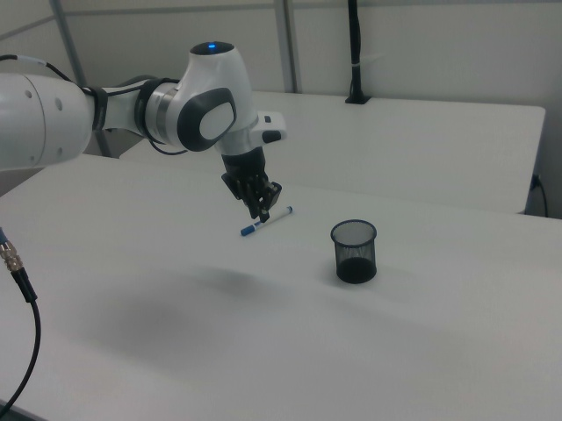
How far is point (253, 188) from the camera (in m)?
0.978
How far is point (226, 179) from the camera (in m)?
1.023
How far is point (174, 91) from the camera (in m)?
0.798
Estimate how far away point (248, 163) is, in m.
0.928
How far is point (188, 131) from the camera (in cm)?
78.3
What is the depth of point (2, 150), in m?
0.570
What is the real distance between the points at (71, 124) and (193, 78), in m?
0.231
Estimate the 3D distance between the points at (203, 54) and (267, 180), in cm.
26.2
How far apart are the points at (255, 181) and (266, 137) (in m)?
0.097
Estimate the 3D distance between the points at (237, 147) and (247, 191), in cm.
13.3
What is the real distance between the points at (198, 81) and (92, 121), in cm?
19.2
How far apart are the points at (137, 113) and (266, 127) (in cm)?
21.0
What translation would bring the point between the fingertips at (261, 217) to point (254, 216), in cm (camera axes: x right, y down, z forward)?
-1.4, -0.3, 0.0
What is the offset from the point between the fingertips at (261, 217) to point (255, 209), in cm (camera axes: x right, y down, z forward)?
-1.0, -1.7, -0.2
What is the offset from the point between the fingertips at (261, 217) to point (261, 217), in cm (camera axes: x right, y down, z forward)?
0.1, -0.2, -2.5
